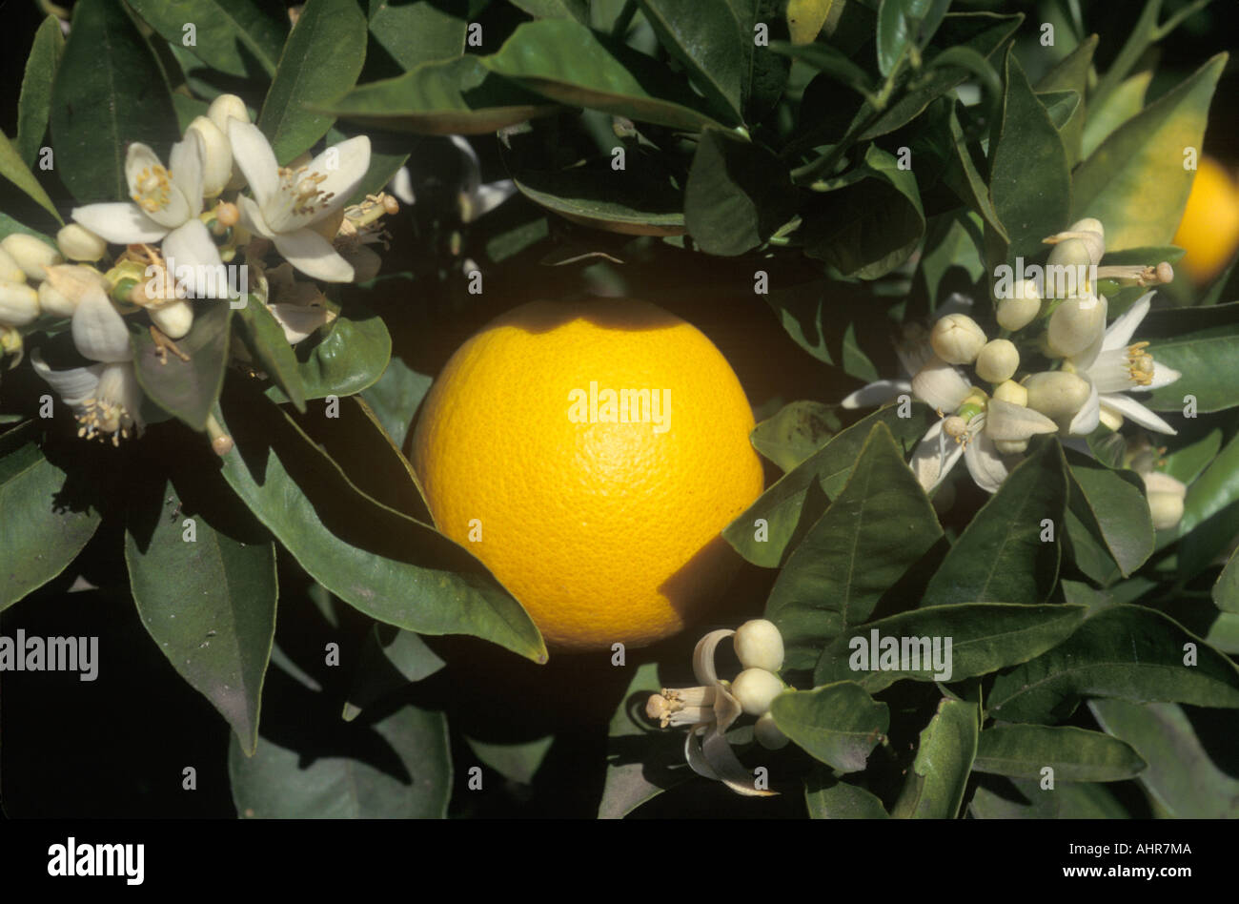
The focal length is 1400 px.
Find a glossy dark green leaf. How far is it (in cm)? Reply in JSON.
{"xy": [362, 536], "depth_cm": 29.2}
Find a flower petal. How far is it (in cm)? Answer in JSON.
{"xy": [119, 222], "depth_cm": 27.0}
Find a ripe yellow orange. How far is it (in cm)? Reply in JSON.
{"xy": [591, 465], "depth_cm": 29.7}
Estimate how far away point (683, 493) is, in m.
0.302
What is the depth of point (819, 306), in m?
0.330
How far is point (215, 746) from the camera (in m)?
0.362
